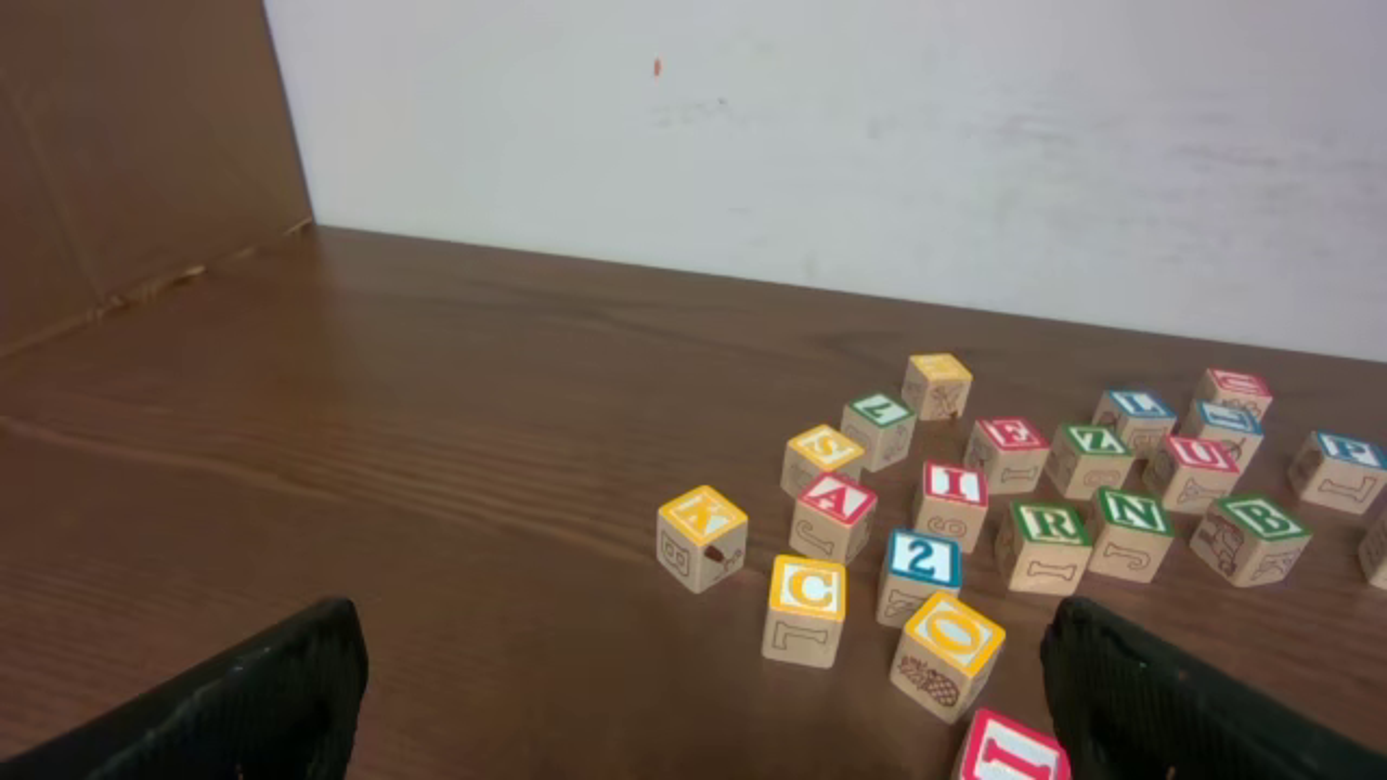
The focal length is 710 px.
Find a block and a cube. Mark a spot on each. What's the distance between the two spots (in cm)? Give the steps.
Block: at (807, 614), depth ≈ 26.8 cm
Cube: at (701, 521), depth ≈ 30.9 cm
Offset in the image plane ≈ 4.9 cm
Depth offset = 30.9 − 26.8 = 4.1 cm
Distance = √(offset in the image plane² + depth offset²) = √(4.9² + 4.1²) = 6.4 cm
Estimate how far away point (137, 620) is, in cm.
28.5
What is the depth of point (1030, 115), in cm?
51.5
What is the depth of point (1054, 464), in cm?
39.2
